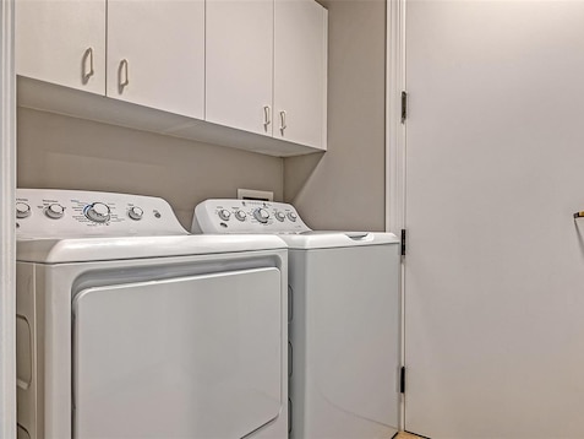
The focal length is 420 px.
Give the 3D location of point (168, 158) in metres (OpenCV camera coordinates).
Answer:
(-0.52, -0.26, 1.82)

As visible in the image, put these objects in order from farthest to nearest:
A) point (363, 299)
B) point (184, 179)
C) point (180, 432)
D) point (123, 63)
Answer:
point (184, 179) > point (363, 299) > point (123, 63) > point (180, 432)

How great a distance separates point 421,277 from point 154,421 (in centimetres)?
122

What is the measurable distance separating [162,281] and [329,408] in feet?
2.54

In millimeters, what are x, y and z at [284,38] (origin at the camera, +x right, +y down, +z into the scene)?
(-29, -797, 1866)

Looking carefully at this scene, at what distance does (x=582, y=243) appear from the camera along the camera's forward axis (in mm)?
1424

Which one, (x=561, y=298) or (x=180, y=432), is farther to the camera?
(x=561, y=298)

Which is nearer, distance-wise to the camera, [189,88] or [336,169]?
[189,88]

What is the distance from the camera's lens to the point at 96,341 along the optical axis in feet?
2.84

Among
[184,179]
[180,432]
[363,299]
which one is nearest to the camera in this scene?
[180,432]

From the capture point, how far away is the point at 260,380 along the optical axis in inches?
47.2

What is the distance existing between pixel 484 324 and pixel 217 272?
1129 millimetres

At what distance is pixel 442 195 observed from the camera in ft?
5.70

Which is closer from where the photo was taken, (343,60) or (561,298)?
(561,298)

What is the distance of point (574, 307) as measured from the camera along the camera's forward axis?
1442 millimetres

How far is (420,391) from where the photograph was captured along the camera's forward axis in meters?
1.80

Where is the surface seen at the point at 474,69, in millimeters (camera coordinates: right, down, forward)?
(744, -611, 1661)

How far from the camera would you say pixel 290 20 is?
189 centimetres

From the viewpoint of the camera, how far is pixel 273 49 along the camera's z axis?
181cm

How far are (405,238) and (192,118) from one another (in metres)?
1.02

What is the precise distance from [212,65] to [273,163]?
787 millimetres

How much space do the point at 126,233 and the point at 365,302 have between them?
870 millimetres

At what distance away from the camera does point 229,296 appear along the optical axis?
112 centimetres
